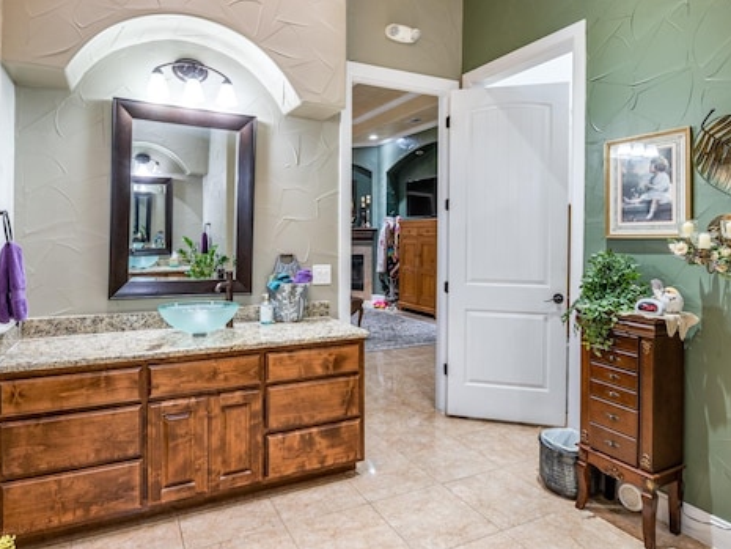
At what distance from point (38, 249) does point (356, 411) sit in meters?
1.88

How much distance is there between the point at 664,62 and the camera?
2401 mm

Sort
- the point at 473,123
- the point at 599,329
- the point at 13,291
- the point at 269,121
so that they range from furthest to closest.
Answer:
the point at 473,123
the point at 269,121
the point at 599,329
the point at 13,291

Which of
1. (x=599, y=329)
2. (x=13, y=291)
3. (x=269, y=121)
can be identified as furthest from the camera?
(x=269, y=121)

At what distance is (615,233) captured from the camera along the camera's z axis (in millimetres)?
2634

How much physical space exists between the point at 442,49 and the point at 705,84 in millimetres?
1853

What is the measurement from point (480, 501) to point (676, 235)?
1.64 metres

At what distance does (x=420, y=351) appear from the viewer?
18.8ft

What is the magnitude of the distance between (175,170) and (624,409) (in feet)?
8.58

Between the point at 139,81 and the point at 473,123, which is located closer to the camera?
the point at 139,81

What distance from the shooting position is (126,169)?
2476mm

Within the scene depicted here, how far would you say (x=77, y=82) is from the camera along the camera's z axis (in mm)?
2348

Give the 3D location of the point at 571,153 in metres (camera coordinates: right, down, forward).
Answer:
(1.24, -0.74, 2.91)

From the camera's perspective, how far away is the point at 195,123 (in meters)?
2.65

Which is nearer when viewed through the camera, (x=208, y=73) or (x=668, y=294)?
(x=668, y=294)

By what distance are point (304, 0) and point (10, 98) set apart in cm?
161

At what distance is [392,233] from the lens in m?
8.92

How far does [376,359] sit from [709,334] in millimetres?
3488

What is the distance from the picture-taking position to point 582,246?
2.87 metres

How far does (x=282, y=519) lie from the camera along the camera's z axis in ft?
7.49

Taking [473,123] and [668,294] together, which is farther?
[473,123]

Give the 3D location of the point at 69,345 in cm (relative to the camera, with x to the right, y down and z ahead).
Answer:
(-142, 34, 218)

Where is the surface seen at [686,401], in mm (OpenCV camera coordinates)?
(1508, 598, 2367)
